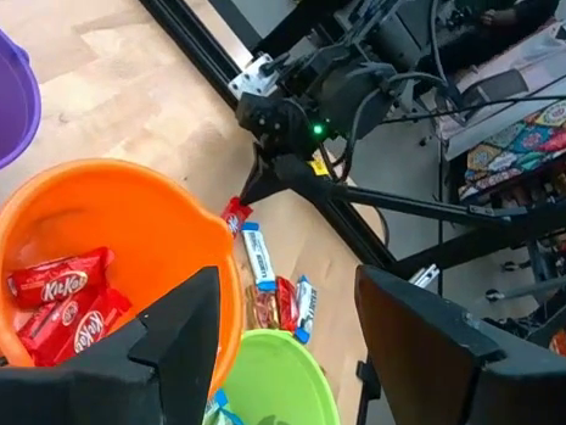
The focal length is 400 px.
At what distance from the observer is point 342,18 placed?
111.0 centimetres

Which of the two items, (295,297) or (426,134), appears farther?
(426,134)

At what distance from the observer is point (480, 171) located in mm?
3827

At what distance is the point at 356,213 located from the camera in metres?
0.757

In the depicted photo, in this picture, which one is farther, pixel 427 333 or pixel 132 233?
pixel 132 233

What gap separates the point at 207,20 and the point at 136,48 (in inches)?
8.30

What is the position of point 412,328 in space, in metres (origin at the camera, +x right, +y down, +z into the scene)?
(0.025, 0.022, 0.078)

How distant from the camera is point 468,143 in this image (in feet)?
13.800

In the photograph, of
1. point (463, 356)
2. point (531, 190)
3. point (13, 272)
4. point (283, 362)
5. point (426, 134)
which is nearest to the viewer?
point (463, 356)

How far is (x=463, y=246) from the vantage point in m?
0.668

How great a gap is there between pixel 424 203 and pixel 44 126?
0.549 meters

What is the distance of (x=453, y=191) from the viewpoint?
385.9cm

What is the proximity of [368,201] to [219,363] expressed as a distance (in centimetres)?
47.0

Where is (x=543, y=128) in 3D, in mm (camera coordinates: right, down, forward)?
(2296, -743, 3688)

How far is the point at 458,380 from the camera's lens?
0.064 metres

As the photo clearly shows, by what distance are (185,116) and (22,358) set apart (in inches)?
16.91

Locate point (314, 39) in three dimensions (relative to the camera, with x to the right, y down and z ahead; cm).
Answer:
(8.9, -50.0, 115.8)

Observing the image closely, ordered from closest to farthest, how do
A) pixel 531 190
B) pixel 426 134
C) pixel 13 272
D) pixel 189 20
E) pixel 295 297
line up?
pixel 13 272
pixel 295 297
pixel 189 20
pixel 531 190
pixel 426 134

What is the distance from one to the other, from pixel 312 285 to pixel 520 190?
147.08 inches

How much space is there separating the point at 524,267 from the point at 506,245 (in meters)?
3.930

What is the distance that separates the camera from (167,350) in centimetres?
6.1

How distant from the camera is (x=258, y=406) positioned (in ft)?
1.241

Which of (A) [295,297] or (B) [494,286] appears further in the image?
(B) [494,286]
